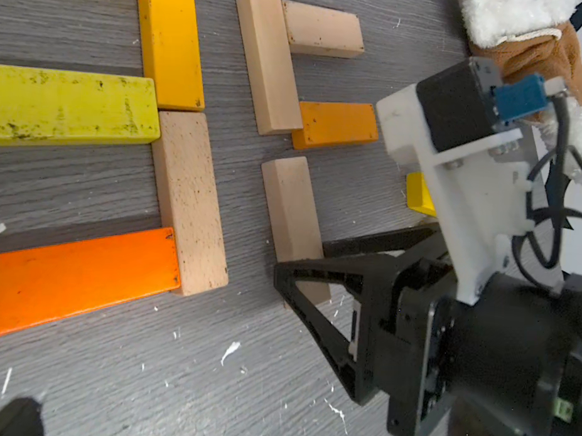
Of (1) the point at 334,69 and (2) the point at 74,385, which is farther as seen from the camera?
(1) the point at 334,69

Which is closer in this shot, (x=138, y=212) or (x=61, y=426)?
(x=61, y=426)

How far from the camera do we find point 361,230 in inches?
13.58

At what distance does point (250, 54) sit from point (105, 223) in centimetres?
14.1

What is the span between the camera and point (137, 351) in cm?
20.1

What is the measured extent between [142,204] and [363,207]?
195 millimetres

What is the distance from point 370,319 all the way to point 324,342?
3.6 centimetres

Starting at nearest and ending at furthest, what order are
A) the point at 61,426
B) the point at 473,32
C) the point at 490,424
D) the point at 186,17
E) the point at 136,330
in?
the point at 490,424
the point at 61,426
the point at 136,330
the point at 186,17
the point at 473,32

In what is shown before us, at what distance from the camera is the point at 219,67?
0.26 metres

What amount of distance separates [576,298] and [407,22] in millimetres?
337

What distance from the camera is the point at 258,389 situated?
10.00 inches

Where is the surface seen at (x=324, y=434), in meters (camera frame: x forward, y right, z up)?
(0.289, 0.019, -0.130)

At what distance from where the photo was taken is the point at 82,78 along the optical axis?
17.8 cm

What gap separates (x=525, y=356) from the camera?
0.588 ft

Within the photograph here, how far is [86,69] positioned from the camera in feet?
0.64

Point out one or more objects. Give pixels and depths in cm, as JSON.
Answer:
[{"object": "long tan block", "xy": [265, 58], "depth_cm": 26.6}]

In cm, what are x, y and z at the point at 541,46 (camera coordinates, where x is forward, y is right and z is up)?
(49.7, 27.2, 18.0)

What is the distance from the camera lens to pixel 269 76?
267mm
